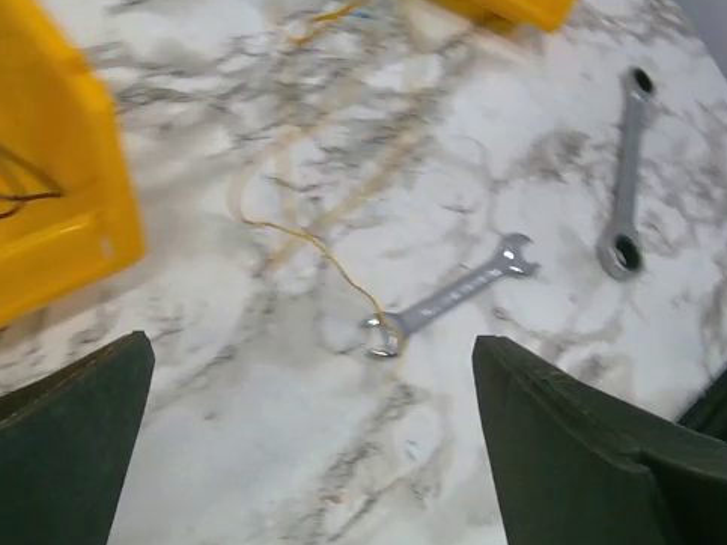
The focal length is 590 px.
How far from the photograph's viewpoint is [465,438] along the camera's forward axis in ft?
1.033

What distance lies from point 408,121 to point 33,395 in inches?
12.42

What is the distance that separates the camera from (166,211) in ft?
0.903

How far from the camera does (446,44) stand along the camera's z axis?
0.427 metres

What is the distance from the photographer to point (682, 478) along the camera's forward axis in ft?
0.214

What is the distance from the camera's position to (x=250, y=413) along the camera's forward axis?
0.261 meters

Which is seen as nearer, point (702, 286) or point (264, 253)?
point (264, 253)

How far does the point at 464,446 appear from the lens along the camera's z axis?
31.2cm

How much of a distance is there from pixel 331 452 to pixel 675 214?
0.381 meters

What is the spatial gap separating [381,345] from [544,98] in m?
0.268

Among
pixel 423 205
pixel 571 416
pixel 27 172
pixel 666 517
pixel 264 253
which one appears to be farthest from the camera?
pixel 423 205

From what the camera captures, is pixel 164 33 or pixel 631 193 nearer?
pixel 164 33

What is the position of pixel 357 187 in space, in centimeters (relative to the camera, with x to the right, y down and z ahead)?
(-0.4, -4.9, 33.9)

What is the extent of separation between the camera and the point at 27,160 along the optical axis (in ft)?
0.803

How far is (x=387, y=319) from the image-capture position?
0.316 meters

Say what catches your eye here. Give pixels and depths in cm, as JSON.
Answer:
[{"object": "small wrench", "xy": [450, 298], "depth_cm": 34.2}, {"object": "larger wrench", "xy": [623, 181], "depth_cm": 47.3}]

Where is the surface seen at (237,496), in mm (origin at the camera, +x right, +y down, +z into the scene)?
(-54, 95, 246)

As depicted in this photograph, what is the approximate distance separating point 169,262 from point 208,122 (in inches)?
3.26
